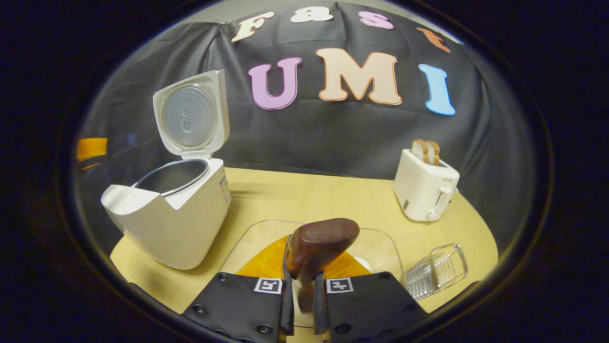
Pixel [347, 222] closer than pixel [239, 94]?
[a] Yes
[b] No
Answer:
[a] Yes
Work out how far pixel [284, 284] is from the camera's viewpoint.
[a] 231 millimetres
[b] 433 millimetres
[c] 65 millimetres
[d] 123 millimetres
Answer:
[c] 65 millimetres
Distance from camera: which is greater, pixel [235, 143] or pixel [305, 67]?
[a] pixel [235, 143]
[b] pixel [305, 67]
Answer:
[a] pixel [235, 143]
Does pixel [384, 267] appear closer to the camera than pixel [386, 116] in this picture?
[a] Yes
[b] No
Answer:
[a] Yes
